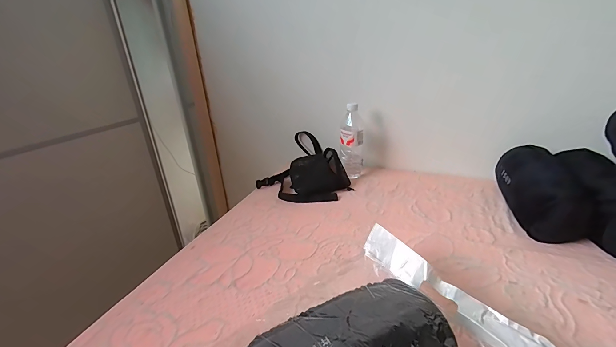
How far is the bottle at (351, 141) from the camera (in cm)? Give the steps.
Edge pixels: (352, 102), (350, 178)
True size ≈ 23.4 cm
Apparent size = sqrt((352 - 350)^2 + (178 - 102)^2) = 76 px
Focal length ≈ 290 px
Depth = focal length * true size / apparent size = 290 * 23.4 / 76 = 89.3 cm
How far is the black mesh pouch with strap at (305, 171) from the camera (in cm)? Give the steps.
Edge pixels: (255, 181), (350, 181)
True size ≈ 30.0 cm
Apparent size = 350 - 255 = 95 px
Depth = focal length * true size / apparent size = 290 * 30.0 / 95 = 91.6 cm
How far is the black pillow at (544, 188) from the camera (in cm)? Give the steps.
Edge pixels: (505, 152), (585, 238)
True size ≈ 26.9 cm
Apparent size = sqrt((585 - 505)^2 + (238 - 152)^2) = 117 px
Depth = focal length * true size / apparent size = 290 * 26.9 / 117 = 66.7 cm
